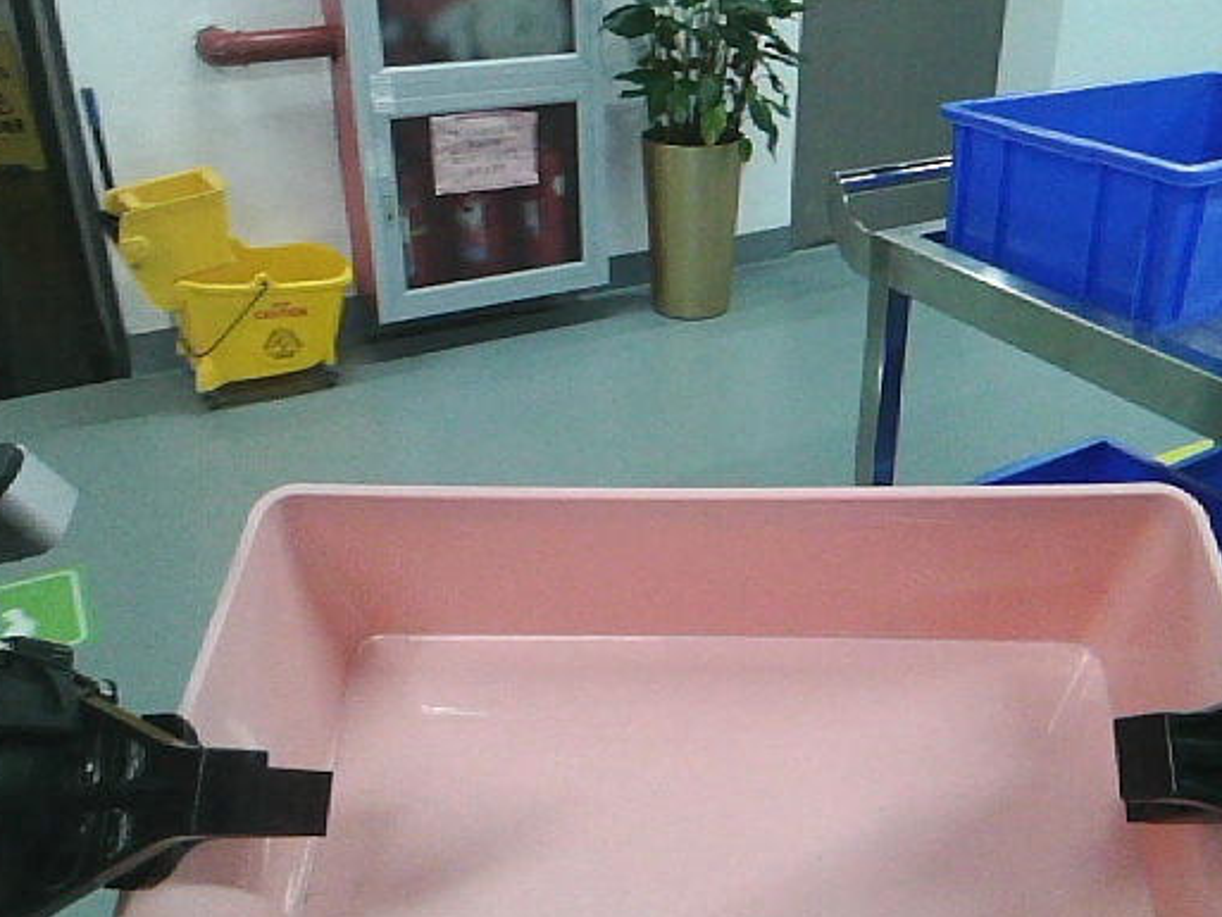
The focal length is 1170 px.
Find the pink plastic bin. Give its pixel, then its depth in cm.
(589, 753), 44.8 cm
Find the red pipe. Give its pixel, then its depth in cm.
(220, 46), 301.8 cm
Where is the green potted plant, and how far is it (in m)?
(708, 79), 3.283 m
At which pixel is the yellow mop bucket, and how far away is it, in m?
(253, 320), 3.054 m
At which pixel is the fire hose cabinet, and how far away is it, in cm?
(482, 60), 311.7 cm
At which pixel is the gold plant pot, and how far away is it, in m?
(691, 189), 3.319 m
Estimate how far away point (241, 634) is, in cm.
38.6
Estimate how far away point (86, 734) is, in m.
0.308
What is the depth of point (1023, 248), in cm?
132.7
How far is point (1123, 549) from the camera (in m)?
0.422
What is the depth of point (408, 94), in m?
3.056
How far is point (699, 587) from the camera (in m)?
0.445
